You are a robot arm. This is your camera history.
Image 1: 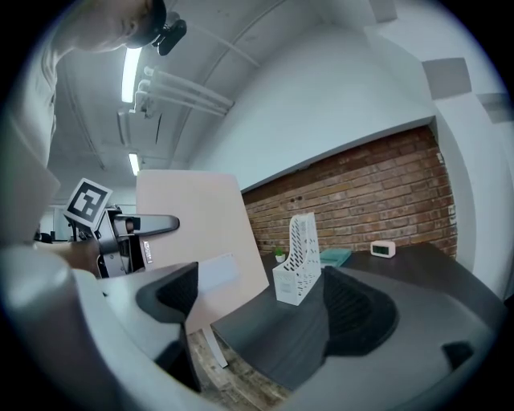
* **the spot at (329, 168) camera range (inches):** 30.7
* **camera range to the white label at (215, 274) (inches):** 8.4
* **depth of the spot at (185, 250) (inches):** 7.6
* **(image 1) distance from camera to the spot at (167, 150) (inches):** 105.1
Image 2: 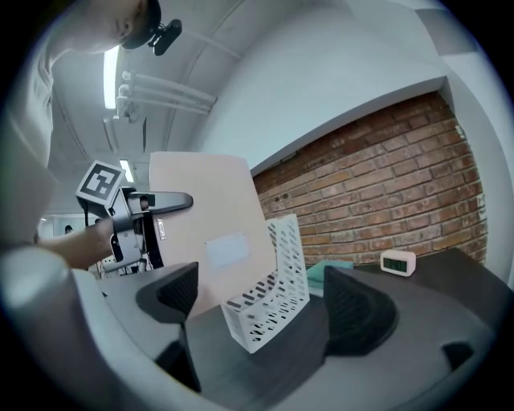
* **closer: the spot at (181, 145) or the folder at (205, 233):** folder at (205, 233)
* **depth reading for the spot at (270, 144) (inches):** 26.6
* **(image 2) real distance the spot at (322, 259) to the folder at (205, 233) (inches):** 25.1
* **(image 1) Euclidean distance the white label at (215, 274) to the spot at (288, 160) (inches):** 34.3
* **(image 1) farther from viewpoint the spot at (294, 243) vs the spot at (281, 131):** spot at (281, 131)
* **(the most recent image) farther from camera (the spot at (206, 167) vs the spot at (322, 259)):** spot at (322, 259)
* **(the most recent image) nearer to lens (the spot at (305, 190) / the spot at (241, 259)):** spot at (241, 259)
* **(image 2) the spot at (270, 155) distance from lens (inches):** 26.6
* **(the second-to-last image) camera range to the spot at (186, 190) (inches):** 9.1
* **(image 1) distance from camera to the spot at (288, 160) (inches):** 34.4
